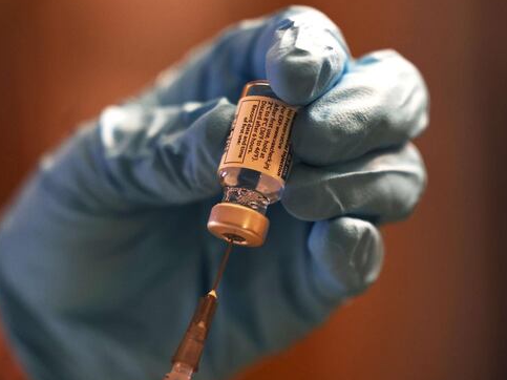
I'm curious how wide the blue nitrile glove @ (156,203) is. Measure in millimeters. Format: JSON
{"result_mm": 79}

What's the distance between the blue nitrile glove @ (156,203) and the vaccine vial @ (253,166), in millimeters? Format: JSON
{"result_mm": 61}

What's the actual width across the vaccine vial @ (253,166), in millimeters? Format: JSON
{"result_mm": 13}

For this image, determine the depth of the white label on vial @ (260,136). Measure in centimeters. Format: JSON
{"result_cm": 17.3}

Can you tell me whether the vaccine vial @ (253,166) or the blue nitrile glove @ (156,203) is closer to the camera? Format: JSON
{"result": "vaccine vial"}

